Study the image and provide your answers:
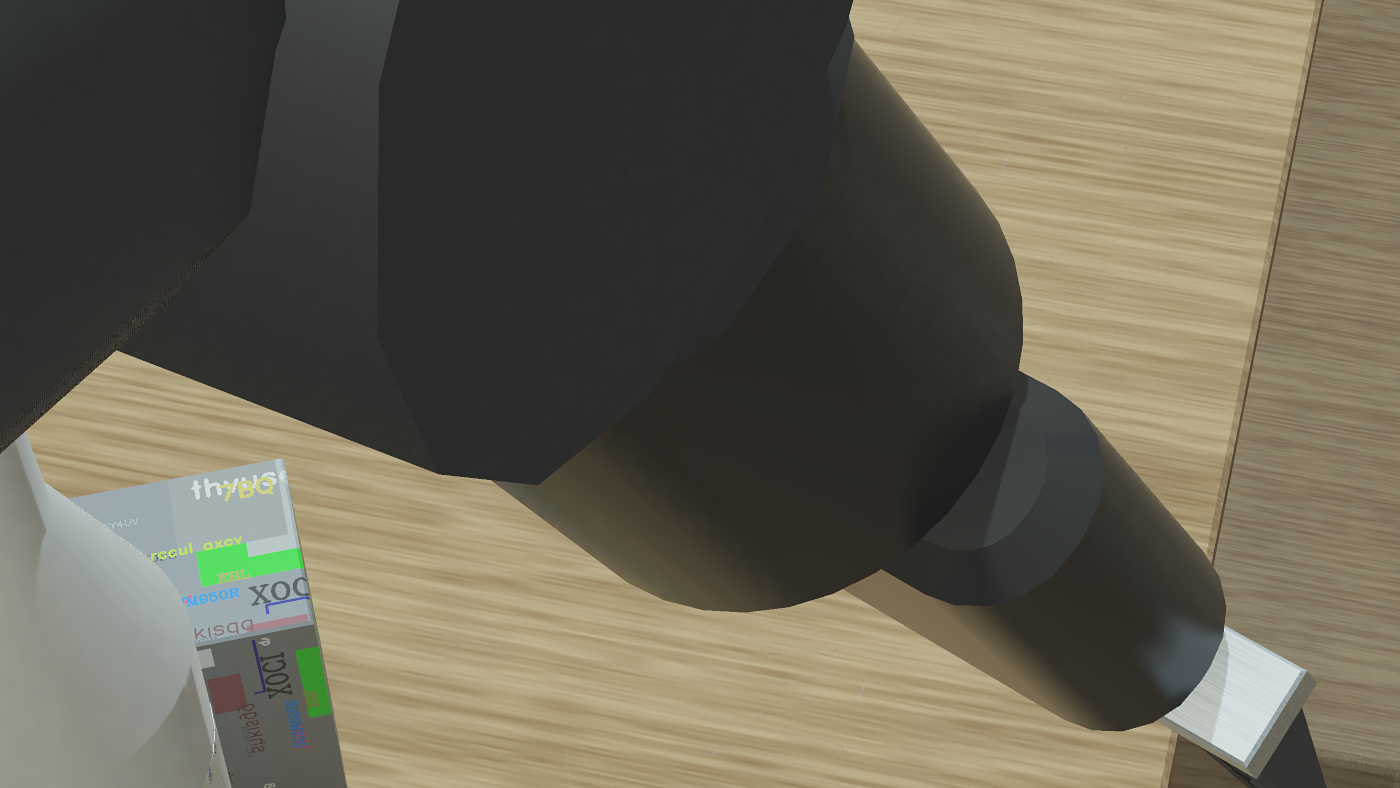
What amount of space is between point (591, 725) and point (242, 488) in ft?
0.43

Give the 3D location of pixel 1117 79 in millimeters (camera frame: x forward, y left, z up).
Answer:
(1102, -140, 106)

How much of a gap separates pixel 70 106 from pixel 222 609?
2.186 ft

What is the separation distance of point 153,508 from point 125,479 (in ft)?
0.44

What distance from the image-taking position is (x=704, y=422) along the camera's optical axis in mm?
334

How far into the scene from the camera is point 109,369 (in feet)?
3.39

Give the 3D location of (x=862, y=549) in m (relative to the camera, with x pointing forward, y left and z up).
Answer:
(0.368, -0.018, -0.017)

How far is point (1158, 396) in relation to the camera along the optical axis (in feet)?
3.32

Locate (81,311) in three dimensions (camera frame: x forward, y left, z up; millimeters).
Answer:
(205, 39, 5)

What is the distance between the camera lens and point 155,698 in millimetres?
716

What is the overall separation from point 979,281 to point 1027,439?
0.070ft

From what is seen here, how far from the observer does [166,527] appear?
0.87 meters

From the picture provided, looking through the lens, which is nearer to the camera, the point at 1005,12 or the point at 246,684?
the point at 246,684

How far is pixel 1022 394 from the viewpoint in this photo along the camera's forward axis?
0.38 metres

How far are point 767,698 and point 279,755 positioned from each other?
0.14 metres

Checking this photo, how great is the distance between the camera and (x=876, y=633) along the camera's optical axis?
3.141 ft

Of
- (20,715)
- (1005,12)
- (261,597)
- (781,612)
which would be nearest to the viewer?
(20,715)

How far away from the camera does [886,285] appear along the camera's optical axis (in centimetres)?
34.3

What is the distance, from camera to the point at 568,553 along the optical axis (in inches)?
38.57

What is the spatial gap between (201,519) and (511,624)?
12.6 cm

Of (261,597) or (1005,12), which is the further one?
(1005,12)

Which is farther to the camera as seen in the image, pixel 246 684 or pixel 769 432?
pixel 246 684

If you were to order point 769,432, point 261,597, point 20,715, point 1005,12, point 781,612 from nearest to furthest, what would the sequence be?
point 769,432 → point 20,715 → point 261,597 → point 781,612 → point 1005,12
